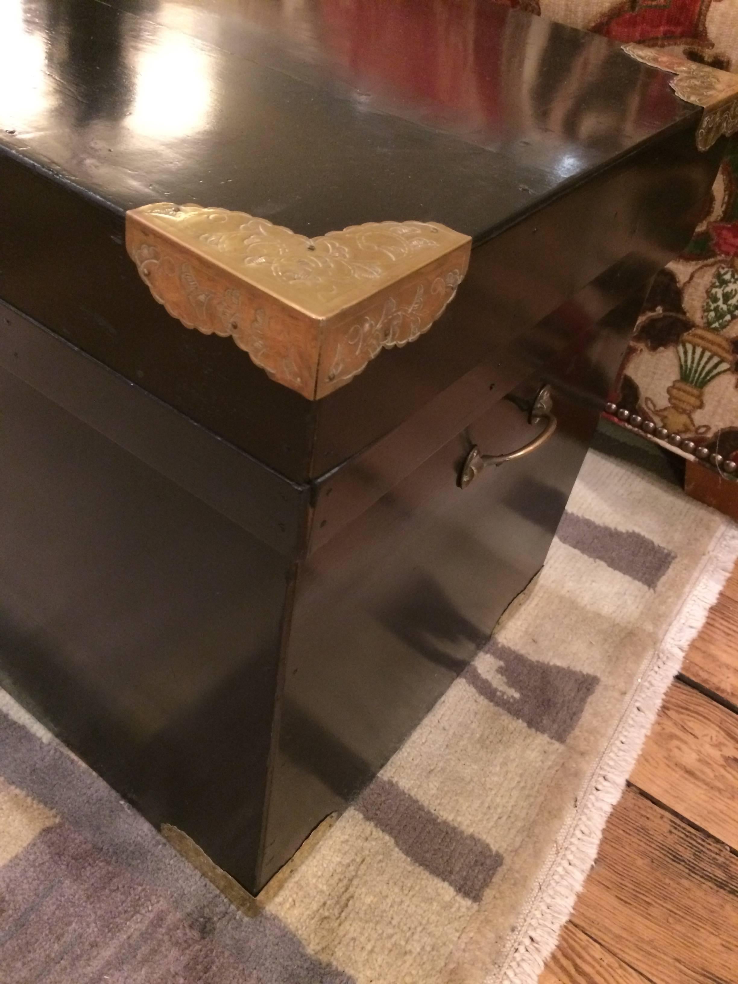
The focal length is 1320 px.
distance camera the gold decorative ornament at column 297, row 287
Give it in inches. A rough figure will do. 22 in
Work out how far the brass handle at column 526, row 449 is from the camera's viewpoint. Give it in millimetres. 792 mm
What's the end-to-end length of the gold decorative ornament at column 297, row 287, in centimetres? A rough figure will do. 14 cm
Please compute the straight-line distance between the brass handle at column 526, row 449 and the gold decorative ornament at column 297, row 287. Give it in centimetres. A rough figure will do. 27 cm
